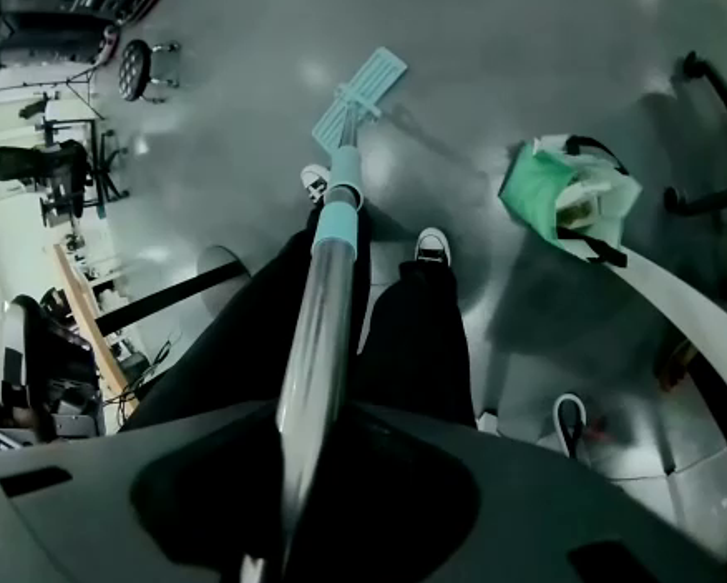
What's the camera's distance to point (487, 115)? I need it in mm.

about 571 mm

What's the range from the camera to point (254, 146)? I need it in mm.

about 851 mm

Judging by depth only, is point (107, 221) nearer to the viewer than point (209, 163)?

no

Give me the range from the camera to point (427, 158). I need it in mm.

about 678 mm

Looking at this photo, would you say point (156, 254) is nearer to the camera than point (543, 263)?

no

